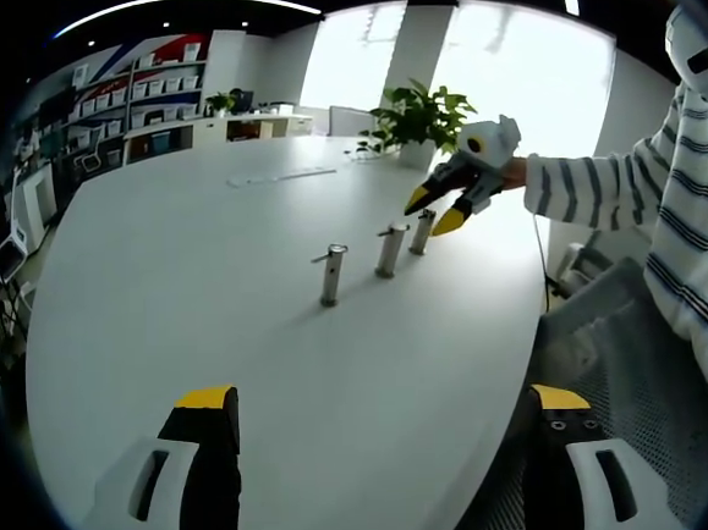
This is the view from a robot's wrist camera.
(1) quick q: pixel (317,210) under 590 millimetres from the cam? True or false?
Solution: True.
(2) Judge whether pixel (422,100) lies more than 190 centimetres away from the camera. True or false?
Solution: False.
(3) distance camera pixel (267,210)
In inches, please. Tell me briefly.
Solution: The distance from the camera to pixel (267,210) is 16 inches.
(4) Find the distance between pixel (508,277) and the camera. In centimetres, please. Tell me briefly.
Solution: The depth of pixel (508,277) is 36 centimetres.
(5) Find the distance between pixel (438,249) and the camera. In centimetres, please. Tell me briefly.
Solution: Seen from the camera, pixel (438,249) lies at a depth of 39 centimetres.
